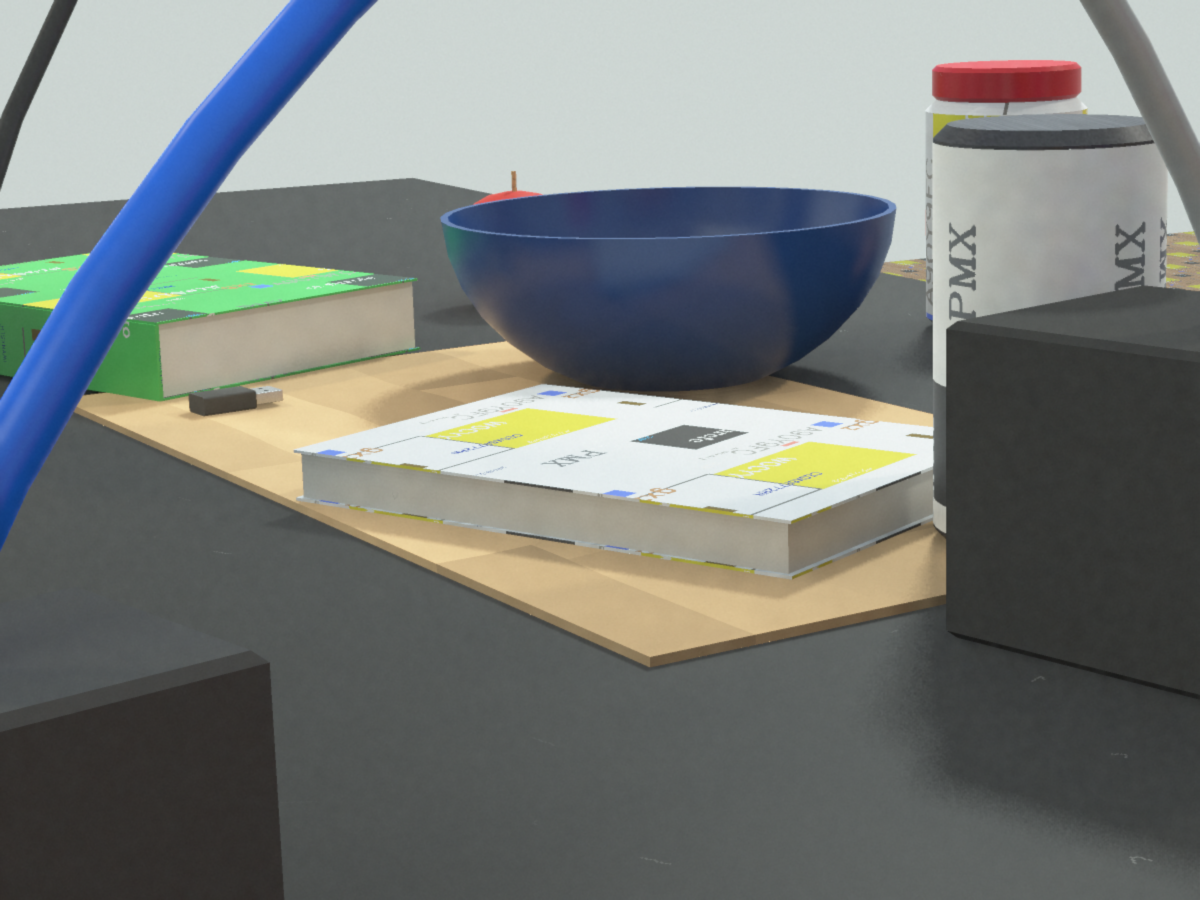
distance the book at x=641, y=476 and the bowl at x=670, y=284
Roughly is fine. 182 millimeters
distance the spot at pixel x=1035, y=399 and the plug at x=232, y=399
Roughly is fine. 430 millimeters
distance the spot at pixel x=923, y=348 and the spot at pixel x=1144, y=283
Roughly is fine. 381 millimeters
